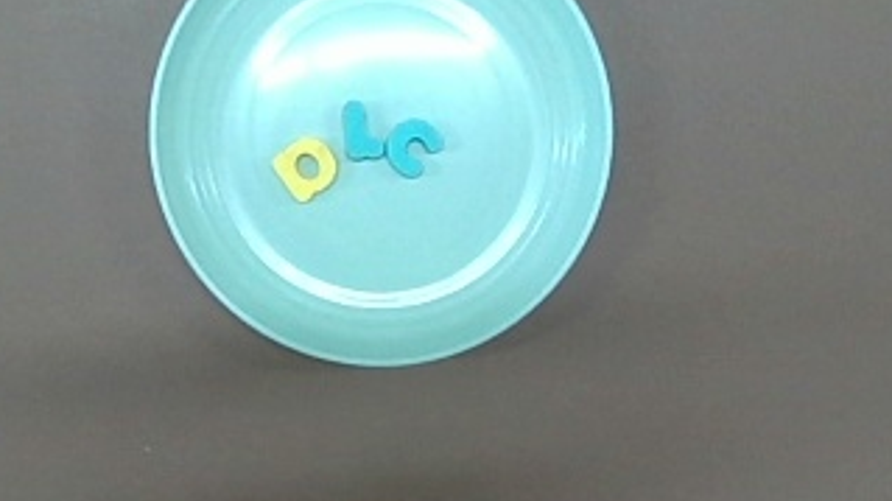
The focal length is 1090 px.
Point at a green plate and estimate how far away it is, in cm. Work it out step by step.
Location: (378, 284)
Edge pixels: (149, 132), (613, 132)
Size in pixels = 613 − 149 = 464 px
Physical size ≈ 20.0 cm
Distance = focal length × physical size / size in pixels = 1090 × 20.0 / 464 = 47.0 cm
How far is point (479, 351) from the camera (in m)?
0.51
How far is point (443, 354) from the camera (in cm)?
48.3
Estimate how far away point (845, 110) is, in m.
0.49
